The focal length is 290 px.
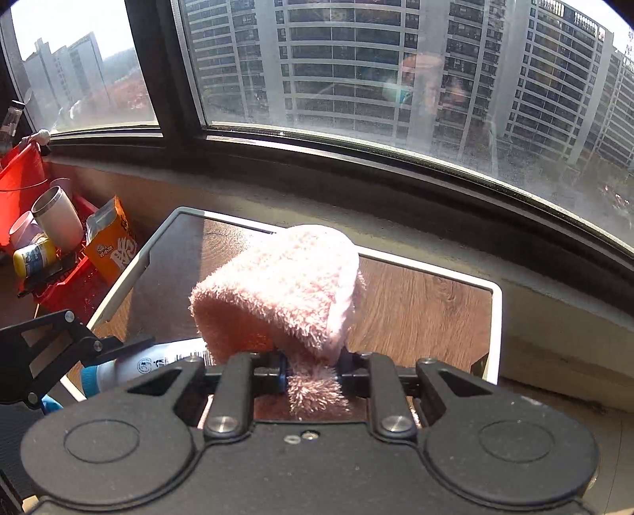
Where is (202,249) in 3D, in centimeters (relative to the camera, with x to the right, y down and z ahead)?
(-12.5, -2.9, 30.7)

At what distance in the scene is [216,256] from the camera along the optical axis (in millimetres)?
299

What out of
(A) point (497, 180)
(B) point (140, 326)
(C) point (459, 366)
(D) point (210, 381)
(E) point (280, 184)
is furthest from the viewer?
(E) point (280, 184)

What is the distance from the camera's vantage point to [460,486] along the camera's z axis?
0.037 metres

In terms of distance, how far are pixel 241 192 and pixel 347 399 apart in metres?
0.347

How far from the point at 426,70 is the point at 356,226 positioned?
0.203 metres

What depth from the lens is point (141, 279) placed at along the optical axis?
0.289 m

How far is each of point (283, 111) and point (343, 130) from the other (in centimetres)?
8.8

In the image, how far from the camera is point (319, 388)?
3.79 inches

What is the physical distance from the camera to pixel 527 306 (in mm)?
299

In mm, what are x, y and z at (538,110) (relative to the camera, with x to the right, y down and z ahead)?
(245, -183, 217)

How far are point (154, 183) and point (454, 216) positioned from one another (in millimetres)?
463

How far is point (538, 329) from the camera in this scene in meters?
0.313

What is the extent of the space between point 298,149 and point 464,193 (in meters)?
0.205

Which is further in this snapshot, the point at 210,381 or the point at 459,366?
the point at 459,366

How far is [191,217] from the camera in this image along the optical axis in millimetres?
341

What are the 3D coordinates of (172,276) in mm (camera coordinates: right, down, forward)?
(-154, 1, 289)

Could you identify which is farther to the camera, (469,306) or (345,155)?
(345,155)

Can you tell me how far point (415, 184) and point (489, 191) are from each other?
9.2cm

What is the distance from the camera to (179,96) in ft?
1.153

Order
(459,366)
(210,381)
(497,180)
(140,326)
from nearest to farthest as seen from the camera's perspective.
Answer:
(210,381), (459,366), (140,326), (497,180)

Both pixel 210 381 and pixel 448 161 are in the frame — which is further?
pixel 448 161

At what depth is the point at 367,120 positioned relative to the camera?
32.8 centimetres
